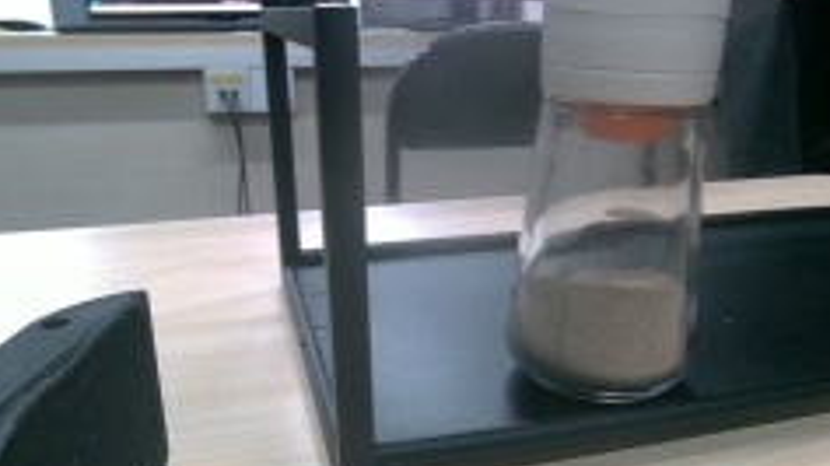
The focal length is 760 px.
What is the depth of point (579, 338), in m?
0.315
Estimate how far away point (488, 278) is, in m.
0.476
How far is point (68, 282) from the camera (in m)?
0.506
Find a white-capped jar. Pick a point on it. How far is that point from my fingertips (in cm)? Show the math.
Where the fingertips would meet: at (517, 319), depth: about 11.4 cm
White-capped jar: at (614, 176), depth: about 30.3 cm
Ahead = object depth - fingertip depth = 30.3 - 11.4 = 18.9 cm
Right of the fingertips: about 5.5 cm
Down from the fingertips: about -4.4 cm
Distance = sqrt(ahead^2 + right^2 + down^2) = sqrt(18.9^2 + 5.5^2 + (-4.4)^2) = 20.2 cm
